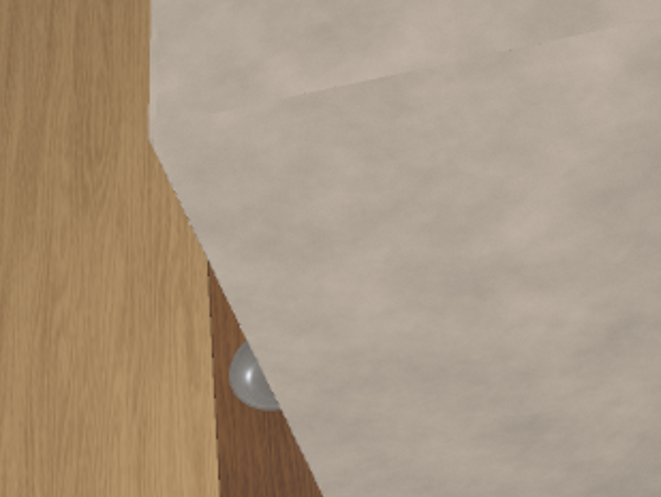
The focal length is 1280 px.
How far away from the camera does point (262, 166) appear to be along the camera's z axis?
2.311 feet

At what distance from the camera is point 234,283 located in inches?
30.82

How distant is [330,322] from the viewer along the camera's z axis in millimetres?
821

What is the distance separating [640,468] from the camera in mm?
1003

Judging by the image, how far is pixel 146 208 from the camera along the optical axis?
8.216ft

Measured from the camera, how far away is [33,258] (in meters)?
2.490
